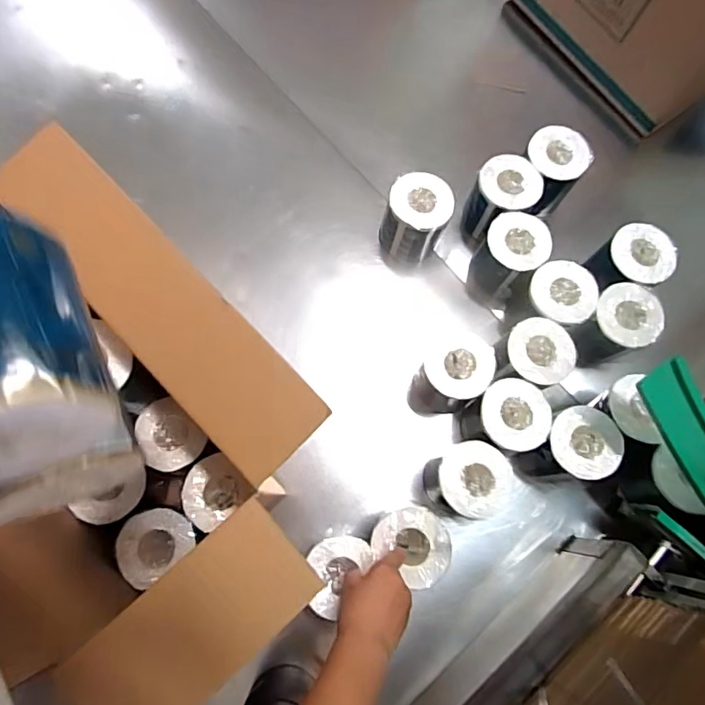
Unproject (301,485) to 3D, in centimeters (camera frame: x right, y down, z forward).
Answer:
(-7.5, 19.6, 75.3)

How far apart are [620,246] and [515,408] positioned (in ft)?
0.962

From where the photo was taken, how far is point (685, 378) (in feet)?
1.874

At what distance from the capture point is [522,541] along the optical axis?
0.742 metres

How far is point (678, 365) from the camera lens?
1.868 feet

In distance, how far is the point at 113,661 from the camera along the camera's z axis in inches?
15.23

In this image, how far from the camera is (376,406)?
805mm

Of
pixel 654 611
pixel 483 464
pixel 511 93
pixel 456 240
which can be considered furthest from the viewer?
pixel 511 93

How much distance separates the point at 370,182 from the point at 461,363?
1.204 feet

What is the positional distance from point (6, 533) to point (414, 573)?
424 millimetres

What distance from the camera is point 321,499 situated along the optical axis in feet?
2.445

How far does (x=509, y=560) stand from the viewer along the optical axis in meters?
0.731

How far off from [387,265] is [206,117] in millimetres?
464

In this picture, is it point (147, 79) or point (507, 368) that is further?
point (147, 79)

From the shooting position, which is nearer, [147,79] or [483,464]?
[483,464]

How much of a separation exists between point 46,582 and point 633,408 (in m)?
0.685

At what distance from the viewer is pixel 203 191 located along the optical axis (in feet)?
3.019

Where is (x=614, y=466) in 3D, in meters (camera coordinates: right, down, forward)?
(0.331, 0.144, 0.645)

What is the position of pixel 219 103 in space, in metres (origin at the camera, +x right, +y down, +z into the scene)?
(-0.248, -0.463, 0.955)

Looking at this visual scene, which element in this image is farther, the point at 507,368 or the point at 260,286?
the point at 260,286

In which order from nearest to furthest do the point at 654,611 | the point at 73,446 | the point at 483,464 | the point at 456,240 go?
1. the point at 73,446
2. the point at 654,611
3. the point at 483,464
4. the point at 456,240

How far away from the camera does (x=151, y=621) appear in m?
0.396

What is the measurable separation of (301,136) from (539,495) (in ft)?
2.374
